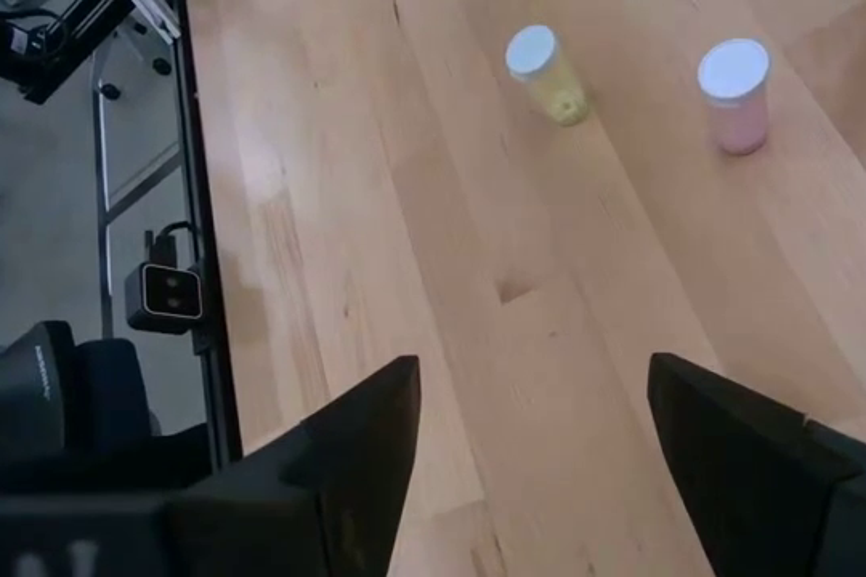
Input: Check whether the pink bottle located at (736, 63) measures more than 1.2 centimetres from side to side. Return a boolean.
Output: true
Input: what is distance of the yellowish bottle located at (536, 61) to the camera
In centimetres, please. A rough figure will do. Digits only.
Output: 25
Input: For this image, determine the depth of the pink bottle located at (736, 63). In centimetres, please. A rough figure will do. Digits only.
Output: 21
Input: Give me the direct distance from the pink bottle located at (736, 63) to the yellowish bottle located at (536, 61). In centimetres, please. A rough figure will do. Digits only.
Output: 9
